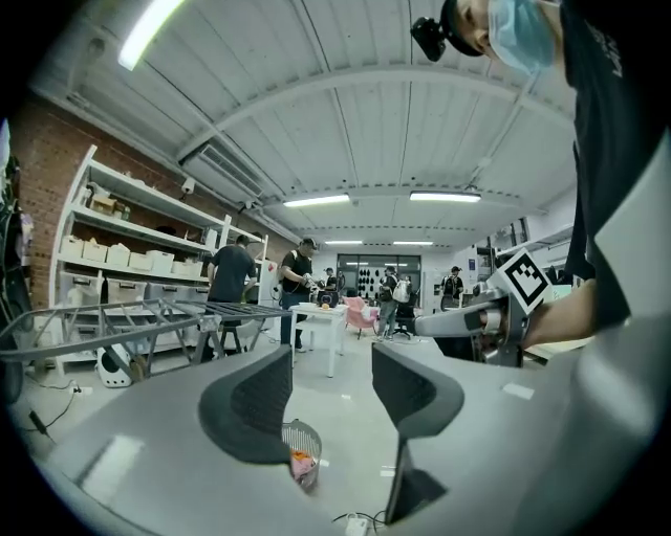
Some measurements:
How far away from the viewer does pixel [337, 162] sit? Maybe 2125 mm.
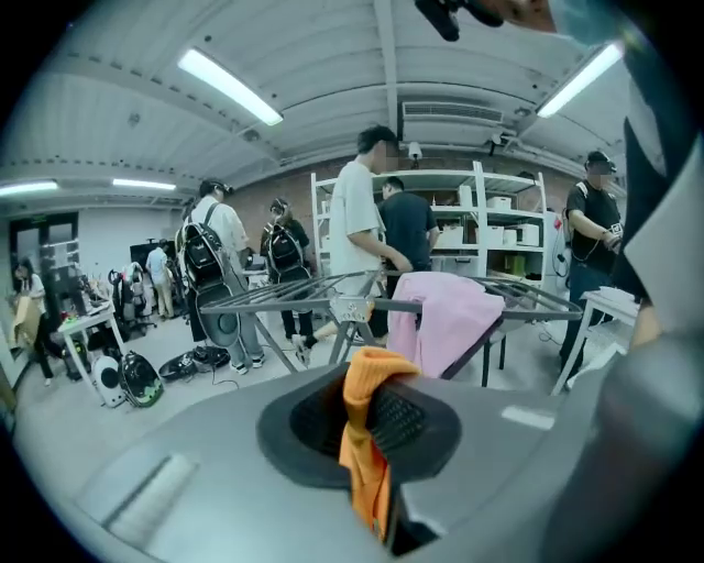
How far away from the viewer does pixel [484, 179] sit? Maybe 1487 mm.
